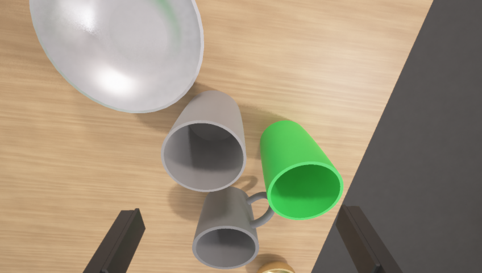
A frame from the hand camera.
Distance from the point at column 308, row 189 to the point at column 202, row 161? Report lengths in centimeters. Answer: 12.9 centimeters
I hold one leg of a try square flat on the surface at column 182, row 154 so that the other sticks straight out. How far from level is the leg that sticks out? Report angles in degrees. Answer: 1 degree
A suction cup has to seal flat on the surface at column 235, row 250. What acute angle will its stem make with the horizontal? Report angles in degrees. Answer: 4 degrees
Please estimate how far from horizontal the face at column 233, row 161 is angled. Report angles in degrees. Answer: 90 degrees
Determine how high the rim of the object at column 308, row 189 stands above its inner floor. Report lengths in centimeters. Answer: 9.5 centimeters
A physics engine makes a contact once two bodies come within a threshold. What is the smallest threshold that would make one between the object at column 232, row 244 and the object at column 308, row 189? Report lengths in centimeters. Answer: 2.9 centimeters
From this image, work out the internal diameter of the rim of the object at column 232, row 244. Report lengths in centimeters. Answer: 7.8 centimeters
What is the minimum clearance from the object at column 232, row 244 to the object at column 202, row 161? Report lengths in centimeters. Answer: 7.4 centimeters
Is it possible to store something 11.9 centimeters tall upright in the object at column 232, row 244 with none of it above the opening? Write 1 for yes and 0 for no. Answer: 0
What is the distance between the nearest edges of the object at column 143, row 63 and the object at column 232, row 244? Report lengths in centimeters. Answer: 15.0 centimeters
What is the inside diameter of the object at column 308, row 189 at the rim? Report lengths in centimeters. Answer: 6.8 centimeters
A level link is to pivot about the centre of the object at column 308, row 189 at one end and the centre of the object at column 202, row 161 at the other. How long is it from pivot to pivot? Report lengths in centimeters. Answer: 10.3 centimeters
